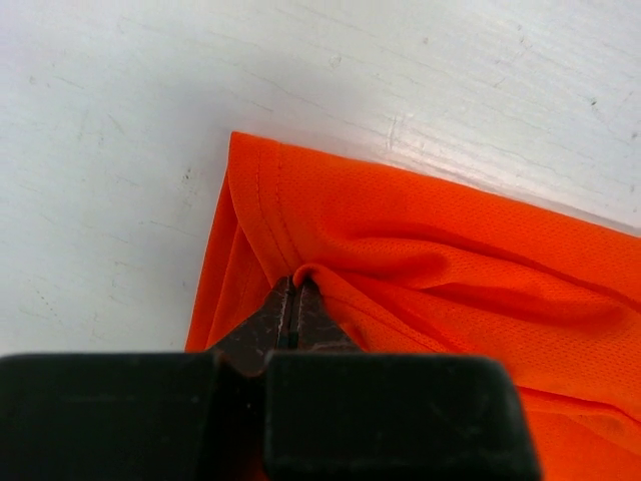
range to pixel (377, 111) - 14 cm
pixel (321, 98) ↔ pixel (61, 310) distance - 14 cm
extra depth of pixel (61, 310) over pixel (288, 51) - 3 cm
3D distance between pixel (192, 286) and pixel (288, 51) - 10 cm
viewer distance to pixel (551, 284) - 14 cm
